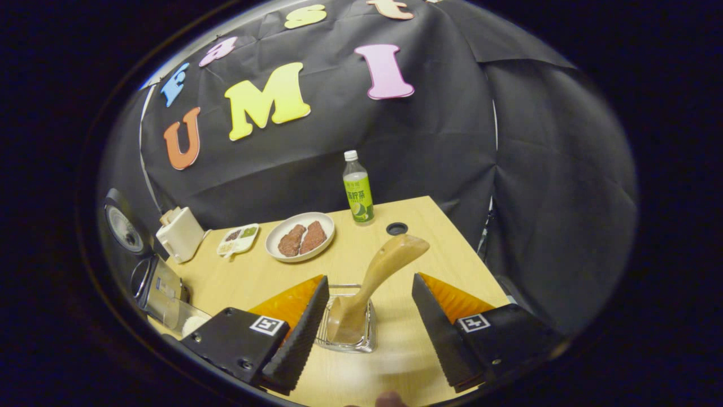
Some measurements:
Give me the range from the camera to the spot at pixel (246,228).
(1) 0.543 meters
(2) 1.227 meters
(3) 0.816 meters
(1) 0.543 meters
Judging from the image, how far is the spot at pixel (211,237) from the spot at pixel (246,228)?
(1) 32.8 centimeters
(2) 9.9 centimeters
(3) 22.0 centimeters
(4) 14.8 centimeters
(3) 22.0 centimeters
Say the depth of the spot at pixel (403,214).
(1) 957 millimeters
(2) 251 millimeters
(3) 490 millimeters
(3) 490 millimeters
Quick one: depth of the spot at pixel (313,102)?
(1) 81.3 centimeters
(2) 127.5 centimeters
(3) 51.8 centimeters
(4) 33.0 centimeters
(3) 51.8 centimeters
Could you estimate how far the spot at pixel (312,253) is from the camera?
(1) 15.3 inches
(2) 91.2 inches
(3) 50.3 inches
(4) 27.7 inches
(1) 15.3 inches
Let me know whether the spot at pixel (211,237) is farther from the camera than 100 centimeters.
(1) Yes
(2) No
(2) No
